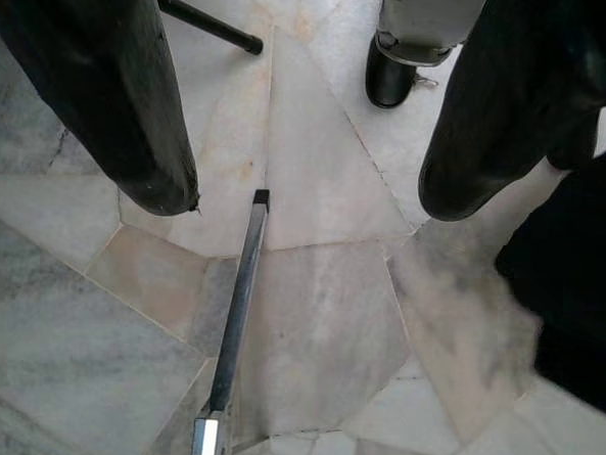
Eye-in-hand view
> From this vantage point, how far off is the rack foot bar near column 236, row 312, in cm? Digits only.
43.4
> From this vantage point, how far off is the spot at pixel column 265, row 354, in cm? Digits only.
65.4
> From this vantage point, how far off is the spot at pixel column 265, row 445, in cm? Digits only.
67.0
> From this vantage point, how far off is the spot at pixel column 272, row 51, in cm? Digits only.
61.7
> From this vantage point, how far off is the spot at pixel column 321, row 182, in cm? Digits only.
62.6
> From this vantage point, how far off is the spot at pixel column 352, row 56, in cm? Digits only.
61.2
